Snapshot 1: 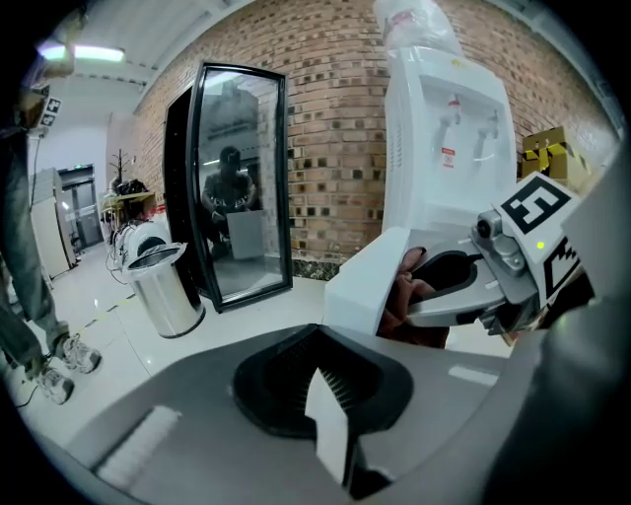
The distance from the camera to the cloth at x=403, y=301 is 0.120 m.
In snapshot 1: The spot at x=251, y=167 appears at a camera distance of 0.512 m.
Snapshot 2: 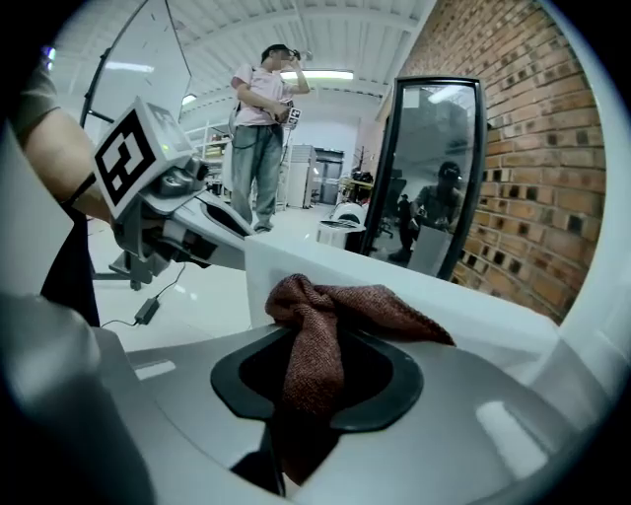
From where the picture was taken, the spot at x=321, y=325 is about 0.082 m away.
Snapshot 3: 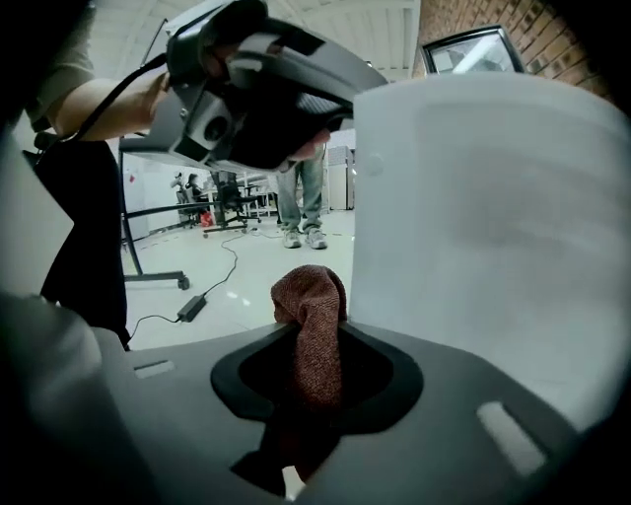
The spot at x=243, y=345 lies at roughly 0.062 m from the camera.
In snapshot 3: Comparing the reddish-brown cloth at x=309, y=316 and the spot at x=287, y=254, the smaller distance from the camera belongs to the reddish-brown cloth at x=309, y=316.
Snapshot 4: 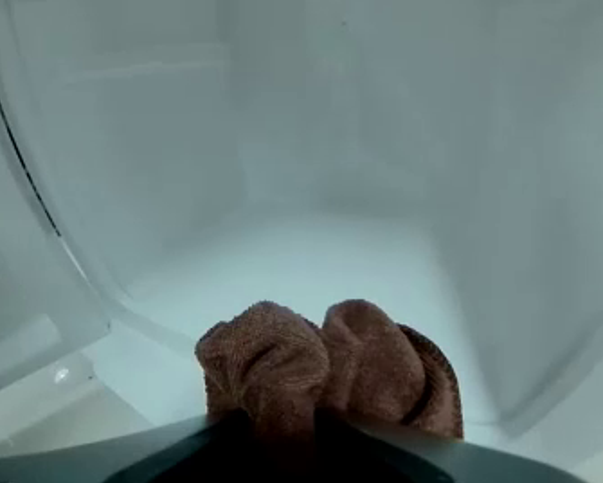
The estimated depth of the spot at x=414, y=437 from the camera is 0.063 m.
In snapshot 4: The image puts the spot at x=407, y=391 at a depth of 0.091 m.
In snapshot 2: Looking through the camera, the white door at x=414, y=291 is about 0.093 m away.
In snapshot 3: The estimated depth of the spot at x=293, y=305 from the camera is 0.101 m.
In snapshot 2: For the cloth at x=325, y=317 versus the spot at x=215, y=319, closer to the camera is the cloth at x=325, y=317.
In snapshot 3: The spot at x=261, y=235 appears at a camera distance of 1.538 m.
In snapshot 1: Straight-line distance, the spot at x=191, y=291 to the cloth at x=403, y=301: 0.724 m.
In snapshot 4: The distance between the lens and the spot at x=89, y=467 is 0.040 m.
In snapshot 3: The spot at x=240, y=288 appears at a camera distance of 0.589 m.
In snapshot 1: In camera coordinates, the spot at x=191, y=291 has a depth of 0.509 m.
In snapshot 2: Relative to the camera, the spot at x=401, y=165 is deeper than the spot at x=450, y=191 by 0.096 m.
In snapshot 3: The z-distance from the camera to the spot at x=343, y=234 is 1.459 m.
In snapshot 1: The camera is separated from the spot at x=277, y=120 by 0.485 m.
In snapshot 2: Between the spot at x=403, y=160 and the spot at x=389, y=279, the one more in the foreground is the spot at x=389, y=279.
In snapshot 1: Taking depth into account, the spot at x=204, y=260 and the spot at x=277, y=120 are 0.625 m apart.
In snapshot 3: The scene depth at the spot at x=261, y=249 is 1.108 m.
